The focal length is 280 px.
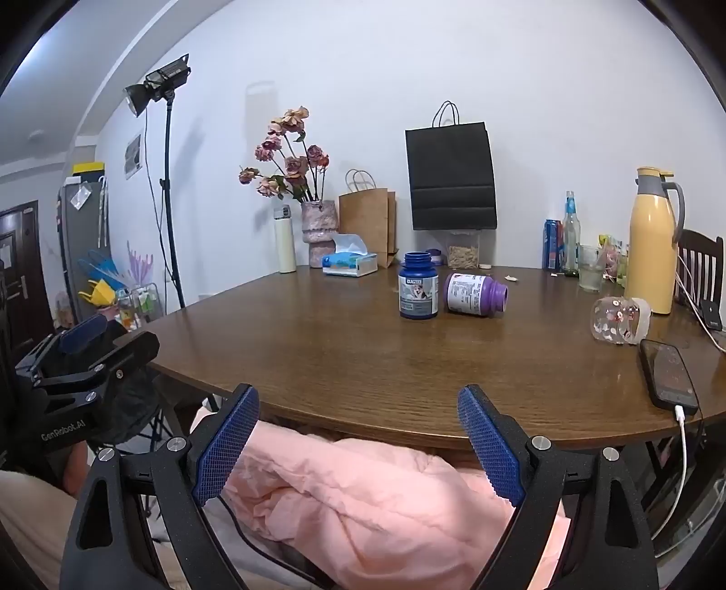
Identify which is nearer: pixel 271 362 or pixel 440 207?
pixel 271 362

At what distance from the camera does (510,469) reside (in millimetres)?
62

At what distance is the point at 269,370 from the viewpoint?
30.8 cm

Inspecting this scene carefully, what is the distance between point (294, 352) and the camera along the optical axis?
0.351 meters

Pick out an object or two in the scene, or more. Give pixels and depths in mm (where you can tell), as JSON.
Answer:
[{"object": "blue bottle", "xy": [418, 287], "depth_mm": 409}, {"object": "purple bottle", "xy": [474, 294], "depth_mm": 402}, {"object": "tissue box", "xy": [350, 262], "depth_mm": 763}, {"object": "yellow thermos jug", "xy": [651, 245]}, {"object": "dark phone", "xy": [669, 370]}]

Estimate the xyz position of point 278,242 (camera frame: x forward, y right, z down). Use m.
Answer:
(0.913, -0.276, -0.227)

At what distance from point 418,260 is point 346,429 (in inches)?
10.73

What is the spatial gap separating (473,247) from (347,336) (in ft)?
1.881

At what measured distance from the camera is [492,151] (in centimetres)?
72.4

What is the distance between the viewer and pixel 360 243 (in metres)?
0.778

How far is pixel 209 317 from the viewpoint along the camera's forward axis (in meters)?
0.516

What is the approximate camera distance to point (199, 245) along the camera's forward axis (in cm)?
133.1

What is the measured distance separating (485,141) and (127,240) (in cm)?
251.5

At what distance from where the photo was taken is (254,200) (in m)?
1.112

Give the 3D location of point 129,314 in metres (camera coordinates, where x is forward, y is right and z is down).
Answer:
(1.514, -1.664, 0.048)

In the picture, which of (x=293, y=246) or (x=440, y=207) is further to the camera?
(x=293, y=246)

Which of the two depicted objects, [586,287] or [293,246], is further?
[293,246]

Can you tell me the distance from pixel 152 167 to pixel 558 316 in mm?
2205
